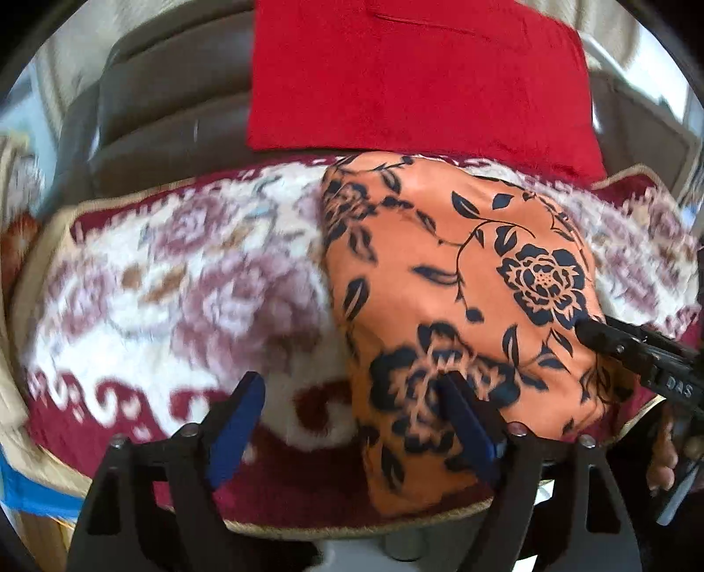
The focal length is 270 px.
**For my depth test, please say which of the surface at (500, 445) and the surface at (289, 412) is the farther object.**
the surface at (289, 412)

**What's the depth to the surface at (401, 531)? Write numbers in words.**
fifteen centimetres

**please estimate depth for the surface at (167, 333)
Write numbers in words.**
twenty centimetres

